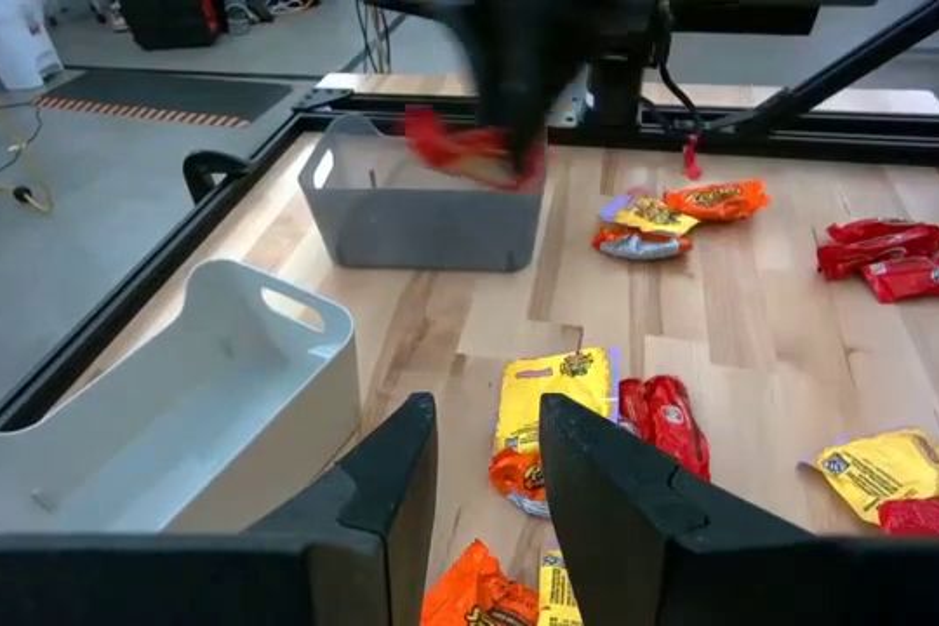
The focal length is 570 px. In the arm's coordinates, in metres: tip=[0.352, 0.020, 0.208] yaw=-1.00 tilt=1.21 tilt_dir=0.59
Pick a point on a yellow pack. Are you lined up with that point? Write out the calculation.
Yellow pack: pixel (882, 468)
Spot straight below the gripper: below the picture
Error right in the picture ≈ 0.220 m
Error up in the picture ≈ 0.104 m
Picture right, in the arm's axes = (cos(yaw), sin(yaw)) = (cos(-1.00), sin(-1.00)) = (0.540, -0.841)
Picture up, in the arm's axes = (-sin(yaw), cos(yaw)) = (0.841, 0.540)
Move = error right * picture right + error up * picture up = 0.220 * (0.540, -0.841) + 0.104 * (0.841, 0.540) = (0.206, -0.129) m
Goal = tip + move = (0.352, 0.020) + (0.206, -0.129) = (0.558, -0.109) m
Length of the move = sqrt(0.206^2 + (-0.129)^2) = 0.243 m
Lined up (within 0.02 m)? 0.243 >= 0.02, so no
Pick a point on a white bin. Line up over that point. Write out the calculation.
White bin: pixel (211, 425)
Spot straight below the gripper: below the picture
Error right in the picture ≈ -0.174 m
Error up in the picture ≈ 0.169 m
Picture right, in the arm's axes = (cos(yaw), sin(yaw)) = (cos(-1.00), sin(-1.00)) = (0.540, -0.841)
Picture up, in the arm's axes = (-sin(yaw), cos(yaw)) = (0.841, 0.540)
Move = error right * picture right + error up * picture up = -0.174 * (0.540, -0.841) + 0.169 * (0.841, 0.540) = (0.048, 0.238) m
Goal = tip + move = (0.352, 0.020) + (0.048, 0.238) = (0.400, 0.258) m
Length of the move = sqrt(0.048^2 + 0.238^2) = 0.243 m
Already lined up (within 0.02 m)? 0.243 >= 0.02, so no
